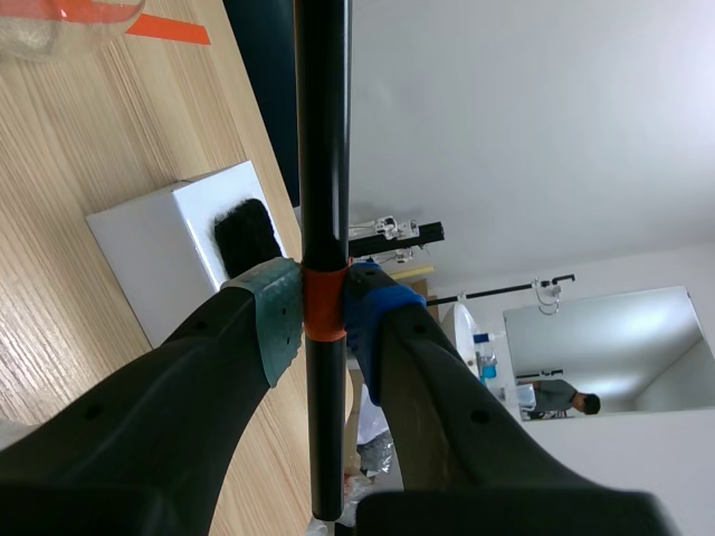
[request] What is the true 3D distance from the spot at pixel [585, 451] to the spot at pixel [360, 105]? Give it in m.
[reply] Roughly 2.017m
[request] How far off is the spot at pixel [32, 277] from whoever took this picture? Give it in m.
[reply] Roughly 0.256m
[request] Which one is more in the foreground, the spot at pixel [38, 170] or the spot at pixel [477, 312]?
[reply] The spot at pixel [38, 170]
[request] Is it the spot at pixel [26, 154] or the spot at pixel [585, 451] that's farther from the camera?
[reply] The spot at pixel [585, 451]
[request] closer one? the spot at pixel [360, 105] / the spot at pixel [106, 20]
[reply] The spot at pixel [106, 20]
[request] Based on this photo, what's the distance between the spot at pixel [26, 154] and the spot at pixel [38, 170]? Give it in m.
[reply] Roughly 0.011m
